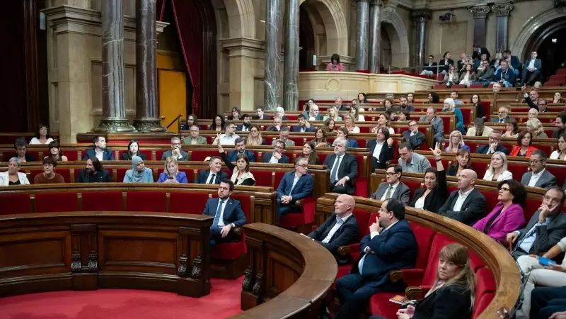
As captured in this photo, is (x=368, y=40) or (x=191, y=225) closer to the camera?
(x=191, y=225)

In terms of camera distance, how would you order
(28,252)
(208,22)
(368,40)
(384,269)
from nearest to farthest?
(384,269) < (28,252) < (208,22) < (368,40)

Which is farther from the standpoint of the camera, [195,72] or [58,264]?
[195,72]

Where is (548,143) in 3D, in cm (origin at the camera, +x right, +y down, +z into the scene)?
(293, -18, 608)

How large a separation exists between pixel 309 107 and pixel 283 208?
5087mm

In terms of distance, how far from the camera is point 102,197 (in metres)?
4.78

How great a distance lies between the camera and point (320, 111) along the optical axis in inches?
453

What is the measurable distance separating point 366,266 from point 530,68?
11105mm

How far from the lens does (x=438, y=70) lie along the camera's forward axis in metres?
15.9

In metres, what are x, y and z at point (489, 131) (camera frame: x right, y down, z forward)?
(2.76, -0.37, 7.40)

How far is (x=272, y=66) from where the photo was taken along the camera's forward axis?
1156 centimetres

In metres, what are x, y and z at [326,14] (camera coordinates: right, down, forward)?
(1.20, -4.00, 15.24)

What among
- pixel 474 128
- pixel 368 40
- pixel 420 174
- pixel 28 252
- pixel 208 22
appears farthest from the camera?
pixel 368 40

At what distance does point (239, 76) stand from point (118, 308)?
8938 millimetres

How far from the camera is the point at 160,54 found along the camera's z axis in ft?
39.2

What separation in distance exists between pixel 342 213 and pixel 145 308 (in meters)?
1.48

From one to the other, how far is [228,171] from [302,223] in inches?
43.3

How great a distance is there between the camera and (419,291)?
2.77 m

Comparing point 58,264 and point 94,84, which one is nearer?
point 58,264

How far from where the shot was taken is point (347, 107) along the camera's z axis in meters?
10.7

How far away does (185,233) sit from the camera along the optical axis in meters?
4.02

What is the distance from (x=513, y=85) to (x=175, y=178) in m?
9.36

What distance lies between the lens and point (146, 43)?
895 centimetres
